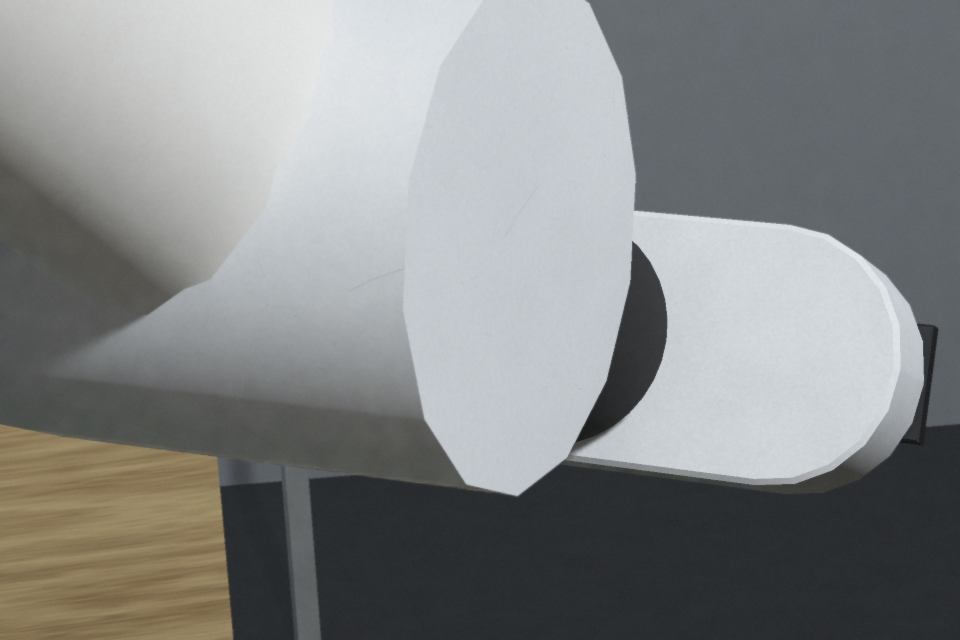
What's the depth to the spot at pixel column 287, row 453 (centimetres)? 33.7cm.
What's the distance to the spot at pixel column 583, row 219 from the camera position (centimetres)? 35.3cm.
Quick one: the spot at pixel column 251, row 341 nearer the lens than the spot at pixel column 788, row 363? Yes.
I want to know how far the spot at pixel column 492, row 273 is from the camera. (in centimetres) 32.8cm.
